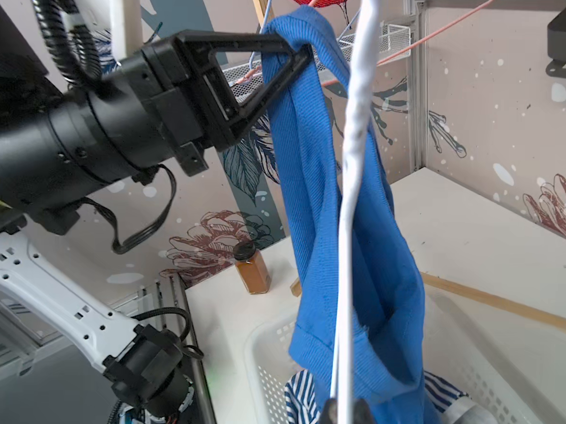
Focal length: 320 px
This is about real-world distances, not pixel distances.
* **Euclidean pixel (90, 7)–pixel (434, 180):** 81.4 centimetres
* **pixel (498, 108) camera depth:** 66.1 centimetres
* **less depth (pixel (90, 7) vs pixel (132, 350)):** pixel (90, 7)
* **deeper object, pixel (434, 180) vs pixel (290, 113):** pixel (434, 180)
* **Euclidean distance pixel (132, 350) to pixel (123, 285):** 36.8 centimetres
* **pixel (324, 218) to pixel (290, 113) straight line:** 8.0 centimetres
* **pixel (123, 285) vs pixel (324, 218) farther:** pixel (123, 285)
